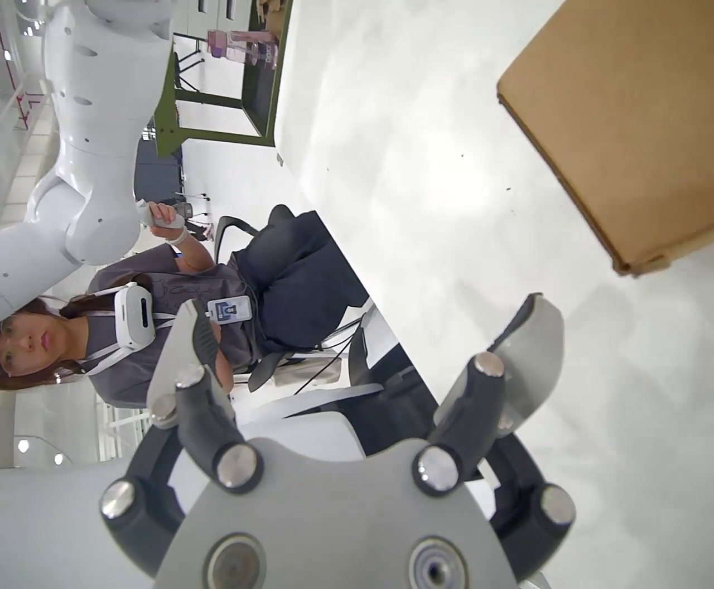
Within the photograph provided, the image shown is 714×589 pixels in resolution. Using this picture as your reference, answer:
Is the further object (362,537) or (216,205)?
(216,205)

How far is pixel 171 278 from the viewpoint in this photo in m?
0.71

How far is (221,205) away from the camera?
3.26m

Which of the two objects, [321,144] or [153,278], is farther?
[153,278]

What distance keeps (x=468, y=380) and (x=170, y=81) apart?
0.94 meters

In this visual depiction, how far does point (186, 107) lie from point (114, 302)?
4858 mm

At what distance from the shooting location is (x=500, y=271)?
0.608 ft

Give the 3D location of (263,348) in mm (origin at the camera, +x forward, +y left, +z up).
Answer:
(739, 229, -174)

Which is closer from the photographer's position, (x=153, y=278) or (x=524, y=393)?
(x=524, y=393)

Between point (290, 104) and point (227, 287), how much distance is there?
50.8 cm

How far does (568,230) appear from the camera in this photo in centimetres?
14.6

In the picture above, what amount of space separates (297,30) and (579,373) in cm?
49.8

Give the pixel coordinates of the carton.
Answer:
[614, 122]

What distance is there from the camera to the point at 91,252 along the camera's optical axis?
1.174 feet

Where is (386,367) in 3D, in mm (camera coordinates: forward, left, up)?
(701, -108, -218)

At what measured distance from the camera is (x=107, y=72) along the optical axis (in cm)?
23.9

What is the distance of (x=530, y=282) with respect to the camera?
6.66 inches

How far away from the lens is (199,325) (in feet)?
0.33
